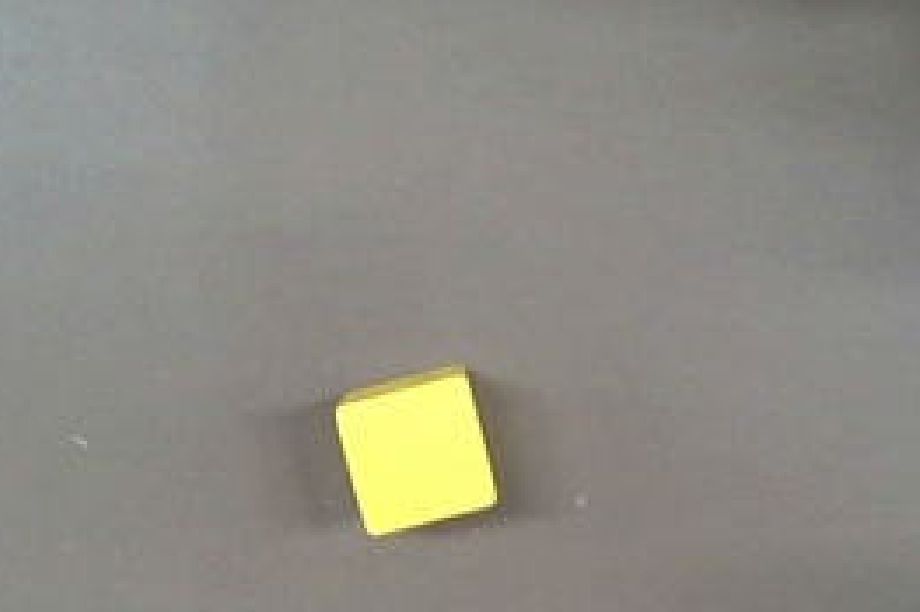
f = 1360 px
Input: Edge to edge, how wide is the small bright yellow cube located at x=418, y=452? Tell me briefly.
Output: Width-wise, the small bright yellow cube located at x=418, y=452 comes in at 4.7 cm.
